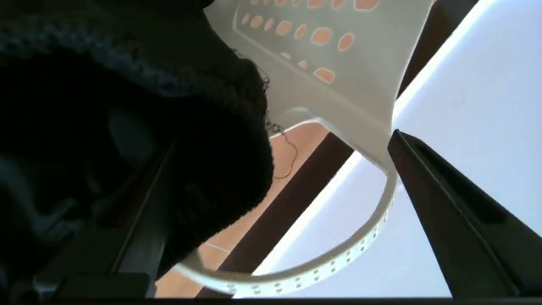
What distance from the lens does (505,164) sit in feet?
1.249

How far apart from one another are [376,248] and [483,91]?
0.313 metres

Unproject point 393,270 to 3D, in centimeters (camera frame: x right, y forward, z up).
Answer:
(18.1, 40.3, -17.1)

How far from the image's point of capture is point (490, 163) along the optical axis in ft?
1.288

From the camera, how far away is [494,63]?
1.483 ft

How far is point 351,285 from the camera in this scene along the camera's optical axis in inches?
16.87

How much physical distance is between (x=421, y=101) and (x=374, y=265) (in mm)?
307

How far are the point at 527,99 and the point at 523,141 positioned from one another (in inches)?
2.74

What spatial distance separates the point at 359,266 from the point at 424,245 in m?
0.102

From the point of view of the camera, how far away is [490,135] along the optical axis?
40.9cm

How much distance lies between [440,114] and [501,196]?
165 mm

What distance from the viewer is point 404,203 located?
1.418 ft

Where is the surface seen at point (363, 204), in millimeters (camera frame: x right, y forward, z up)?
(166, 489, -89)

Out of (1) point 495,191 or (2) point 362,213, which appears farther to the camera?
(2) point 362,213

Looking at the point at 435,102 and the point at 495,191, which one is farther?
the point at 435,102

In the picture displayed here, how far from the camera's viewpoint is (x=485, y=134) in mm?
415

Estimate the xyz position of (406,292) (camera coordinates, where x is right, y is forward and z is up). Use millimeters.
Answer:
(191, 381, -193)

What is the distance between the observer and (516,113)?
0.402 meters

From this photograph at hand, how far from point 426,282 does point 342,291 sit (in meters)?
0.123

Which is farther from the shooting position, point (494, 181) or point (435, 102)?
point (435, 102)

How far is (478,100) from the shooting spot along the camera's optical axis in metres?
0.445
